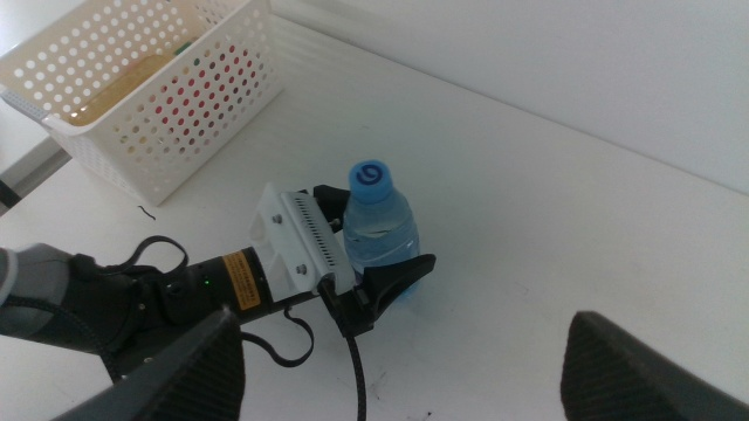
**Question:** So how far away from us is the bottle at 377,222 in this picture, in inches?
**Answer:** About 15.7 inches from the camera.

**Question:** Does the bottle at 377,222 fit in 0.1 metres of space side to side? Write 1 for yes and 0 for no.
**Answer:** 1

